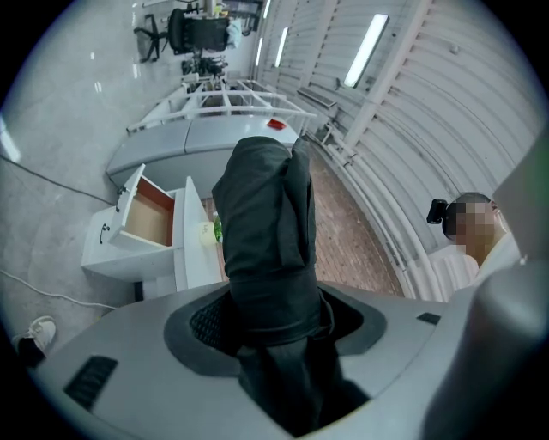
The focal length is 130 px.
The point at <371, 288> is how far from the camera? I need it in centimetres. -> 105.8 centimetres or so.
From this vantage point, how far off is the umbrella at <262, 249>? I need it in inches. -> Depth: 3.2 inches.
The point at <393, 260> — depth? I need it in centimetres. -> Estimated at 122.2 centimetres.
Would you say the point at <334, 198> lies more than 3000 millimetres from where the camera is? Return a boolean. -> false
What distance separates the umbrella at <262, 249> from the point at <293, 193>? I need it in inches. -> Looks like 1.7 inches.
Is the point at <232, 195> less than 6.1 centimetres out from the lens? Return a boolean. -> false
